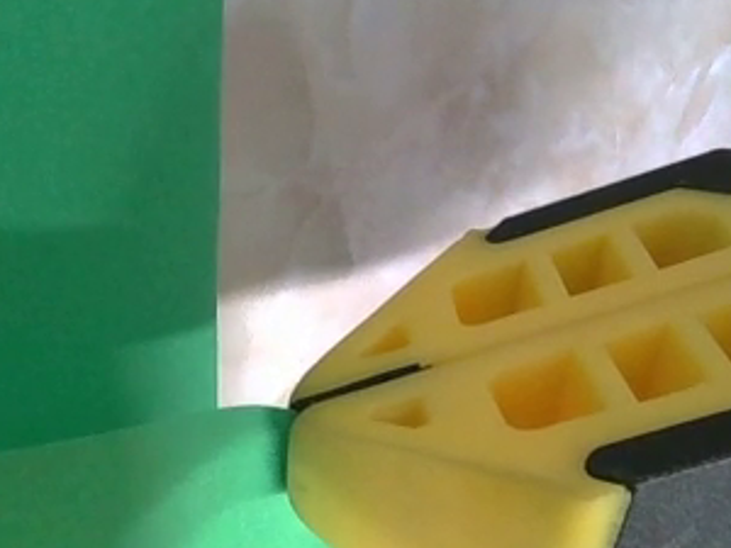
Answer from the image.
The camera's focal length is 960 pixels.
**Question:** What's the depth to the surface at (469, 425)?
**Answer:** roughly 10.1 cm

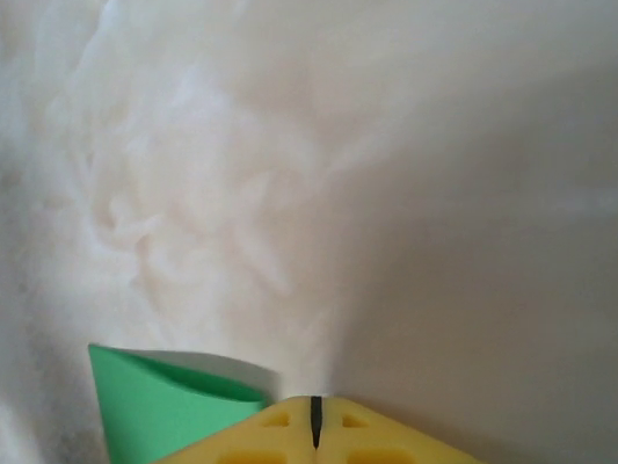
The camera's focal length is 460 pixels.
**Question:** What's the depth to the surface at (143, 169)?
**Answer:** roughly 12.6 cm

